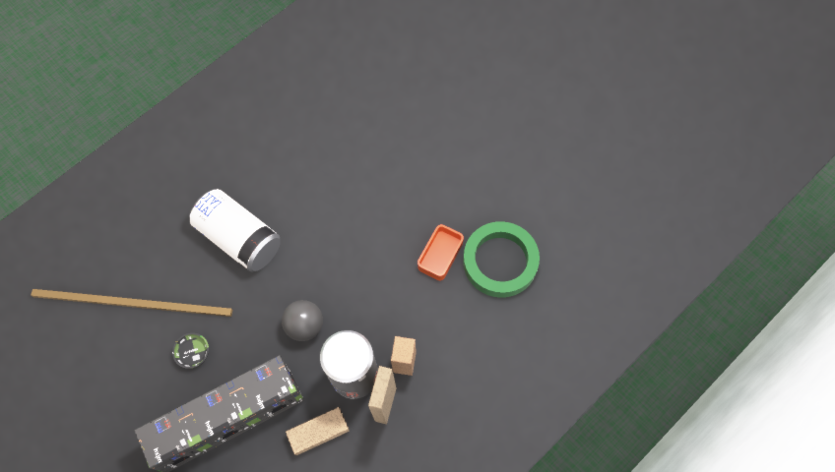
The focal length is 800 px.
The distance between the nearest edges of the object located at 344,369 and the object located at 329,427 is 0.7 inches.
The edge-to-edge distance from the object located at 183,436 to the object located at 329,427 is 1.2 inches.
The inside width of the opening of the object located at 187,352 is 1.8 inches.
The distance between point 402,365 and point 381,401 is 3.7 inches.
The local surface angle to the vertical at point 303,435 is 90°.
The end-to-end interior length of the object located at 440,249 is 2.6 inches.
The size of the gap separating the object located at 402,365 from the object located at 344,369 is 0.8 inches.
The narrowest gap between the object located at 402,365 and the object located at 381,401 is 0.8 inches.
